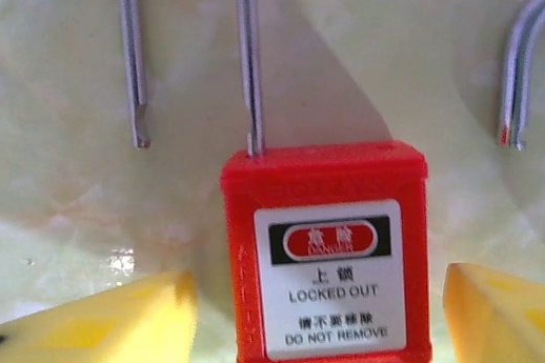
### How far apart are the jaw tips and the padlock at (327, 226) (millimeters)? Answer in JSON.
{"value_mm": 23}

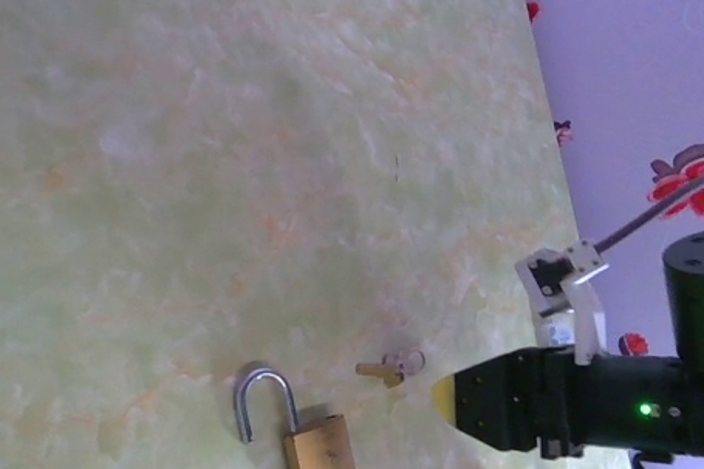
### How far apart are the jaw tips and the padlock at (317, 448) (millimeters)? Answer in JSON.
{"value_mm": 283}

